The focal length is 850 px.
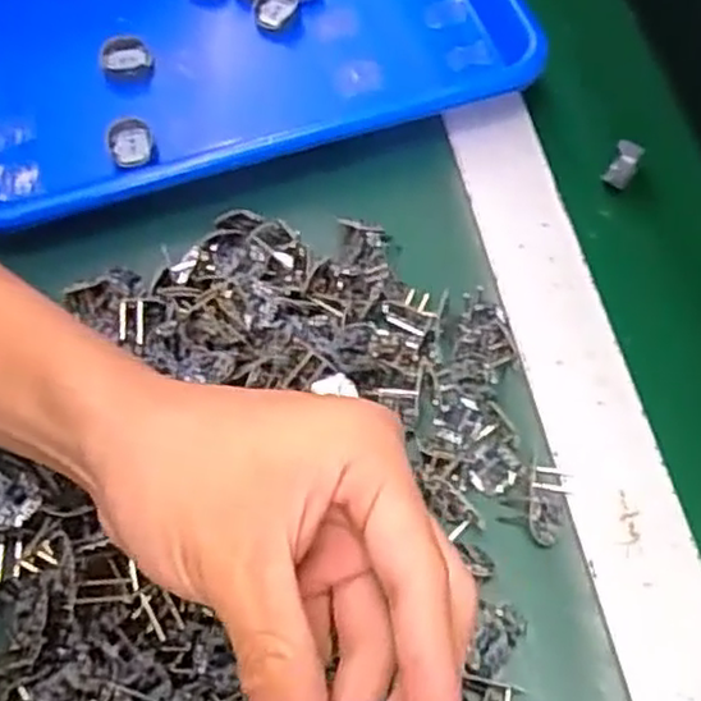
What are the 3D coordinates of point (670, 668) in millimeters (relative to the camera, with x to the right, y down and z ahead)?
(132, 130, 357)

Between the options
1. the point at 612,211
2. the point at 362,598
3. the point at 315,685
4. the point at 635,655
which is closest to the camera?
the point at 315,685

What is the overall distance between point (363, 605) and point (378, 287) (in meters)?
0.202

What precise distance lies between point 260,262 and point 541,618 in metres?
0.205

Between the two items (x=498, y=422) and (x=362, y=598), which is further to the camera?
(x=498, y=422)

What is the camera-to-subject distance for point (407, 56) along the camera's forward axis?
493 millimetres

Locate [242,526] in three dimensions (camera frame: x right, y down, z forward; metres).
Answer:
(-0.027, 0.044, 0.223)

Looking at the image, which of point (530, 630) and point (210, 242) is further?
point (210, 242)

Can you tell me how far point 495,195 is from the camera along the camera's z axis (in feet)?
1.499

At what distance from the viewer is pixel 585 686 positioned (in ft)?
1.168

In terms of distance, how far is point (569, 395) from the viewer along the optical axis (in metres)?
0.408

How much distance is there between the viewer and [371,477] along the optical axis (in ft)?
0.748

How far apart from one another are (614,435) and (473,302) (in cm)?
9.2

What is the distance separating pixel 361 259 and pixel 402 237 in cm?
2.9

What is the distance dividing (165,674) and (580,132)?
35.4cm

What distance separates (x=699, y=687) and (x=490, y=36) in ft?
1.183

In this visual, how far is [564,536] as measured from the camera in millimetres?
381

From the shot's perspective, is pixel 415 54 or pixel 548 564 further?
pixel 415 54

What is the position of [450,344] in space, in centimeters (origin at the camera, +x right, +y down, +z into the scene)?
(4.9, -0.3, 41.6)

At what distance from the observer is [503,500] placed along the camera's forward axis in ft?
1.280

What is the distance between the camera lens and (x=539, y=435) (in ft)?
1.316

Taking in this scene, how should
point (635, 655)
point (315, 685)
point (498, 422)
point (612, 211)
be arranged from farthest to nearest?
point (612, 211), point (498, 422), point (635, 655), point (315, 685)

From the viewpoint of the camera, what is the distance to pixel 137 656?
0.337m
